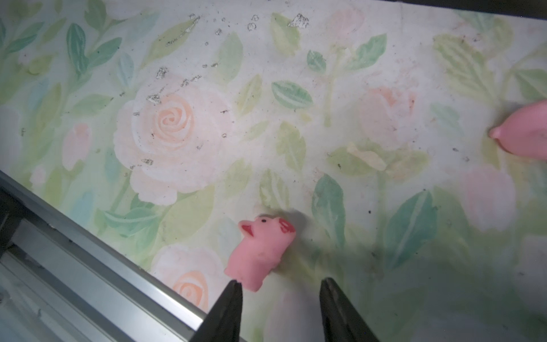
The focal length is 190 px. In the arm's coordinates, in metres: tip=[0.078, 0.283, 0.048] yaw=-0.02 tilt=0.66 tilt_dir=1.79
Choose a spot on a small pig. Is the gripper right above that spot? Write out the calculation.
Small pig: at (261, 249)
Going straight down, the gripper lands at: (287, 265)
Offset right in the picture: about -0.013 m
Offset up in the picture: about 0.013 m
Picture right, in the arm's axes = (cos(yaw), sin(yaw)) = (cos(-0.02), sin(-0.02)) = (1.000, -0.020)
Picture up, in the arm's axes = (-sin(yaw), cos(yaw)) = (0.020, 1.000)
Move = offset right * picture right + offset up * picture up = -0.013 * (1.000, -0.020) + 0.013 * (0.020, 1.000) = (-0.013, 0.013) m
Goal = tip + move = (0.078, 0.283) + (-0.013, 0.013) = (0.065, 0.296) m
Length of the move = sqrt((-0.013)^2 + 0.013^2) = 0.018 m
Lined up (within 0.02 m)? 0.018 < 0.02, so yes
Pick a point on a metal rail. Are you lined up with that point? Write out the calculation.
Metal rail: at (88, 257)
Going straight down, the gripper lands at: (287, 265)
Offset right in the picture: about -0.168 m
Offset up in the picture: about -0.001 m
Picture right, in the arm's axes = (cos(yaw), sin(yaw)) = (cos(-0.02), sin(-0.02)) = (1.000, -0.020)
Picture up, in the arm's axes = (-sin(yaw), cos(yaw)) = (0.020, 1.000)
Move = offset right * picture right + offset up * picture up = -0.168 * (1.000, -0.020) + (-0.001) * (0.020, 1.000) = (-0.168, 0.002) m
Goal = tip + move = (0.078, 0.283) + (-0.168, 0.002) = (-0.090, 0.285) m
Length of the move = sqrt((-0.168)^2 + 0.002^2) = 0.168 m
Lined up (within 0.02 m)? 0.168 >= 0.02, so no
